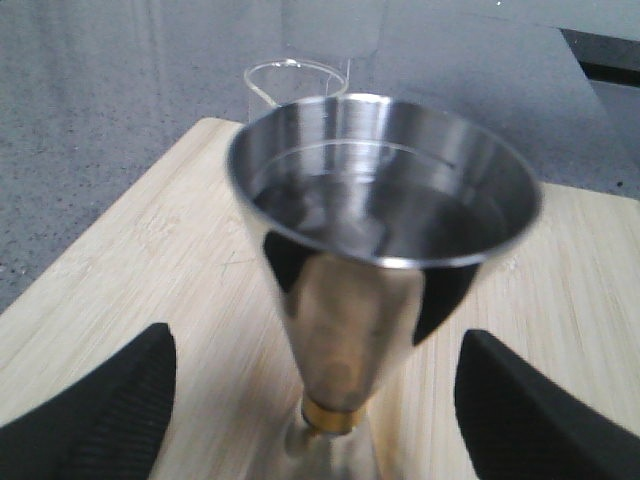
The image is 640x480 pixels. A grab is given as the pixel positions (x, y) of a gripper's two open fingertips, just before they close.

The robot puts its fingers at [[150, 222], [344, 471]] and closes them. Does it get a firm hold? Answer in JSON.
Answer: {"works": false, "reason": "slips"}

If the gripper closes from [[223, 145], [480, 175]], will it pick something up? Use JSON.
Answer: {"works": false, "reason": "misses"}

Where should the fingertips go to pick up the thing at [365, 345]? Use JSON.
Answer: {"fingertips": [[191, 227], [545, 299]]}

